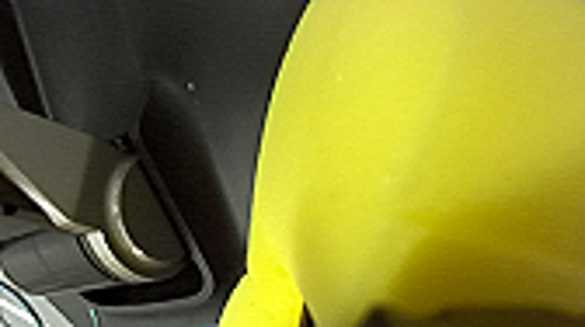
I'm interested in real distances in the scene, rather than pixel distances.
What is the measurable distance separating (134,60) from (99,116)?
85 mm

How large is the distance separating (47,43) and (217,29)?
0.830 ft

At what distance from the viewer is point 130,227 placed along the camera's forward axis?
0.799ft

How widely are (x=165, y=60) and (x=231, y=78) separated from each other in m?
0.068

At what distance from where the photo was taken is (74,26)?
0.342m

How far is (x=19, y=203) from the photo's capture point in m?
0.206

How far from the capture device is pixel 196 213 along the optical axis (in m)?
0.285

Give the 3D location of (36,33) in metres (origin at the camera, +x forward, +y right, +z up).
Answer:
(0.363, -0.298, 0.161)

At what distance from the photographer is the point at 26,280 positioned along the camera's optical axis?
0.278 meters

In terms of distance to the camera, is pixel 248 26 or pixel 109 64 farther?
pixel 109 64

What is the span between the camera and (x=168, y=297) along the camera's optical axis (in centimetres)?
32.8

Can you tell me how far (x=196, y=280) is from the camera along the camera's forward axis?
31.7 cm

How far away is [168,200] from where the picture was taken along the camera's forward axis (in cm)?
27.1

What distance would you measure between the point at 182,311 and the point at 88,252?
169 mm

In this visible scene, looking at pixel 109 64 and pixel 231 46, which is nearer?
pixel 231 46

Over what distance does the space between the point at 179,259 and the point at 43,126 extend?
150mm

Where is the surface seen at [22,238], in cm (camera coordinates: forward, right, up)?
(26.5, -23.0, -6.3)

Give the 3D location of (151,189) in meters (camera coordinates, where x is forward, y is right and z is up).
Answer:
(0.269, -0.117, -0.021)

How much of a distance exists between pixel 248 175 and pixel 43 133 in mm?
159

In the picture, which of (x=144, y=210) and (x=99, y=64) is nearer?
(x=144, y=210)

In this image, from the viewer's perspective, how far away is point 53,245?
249 millimetres
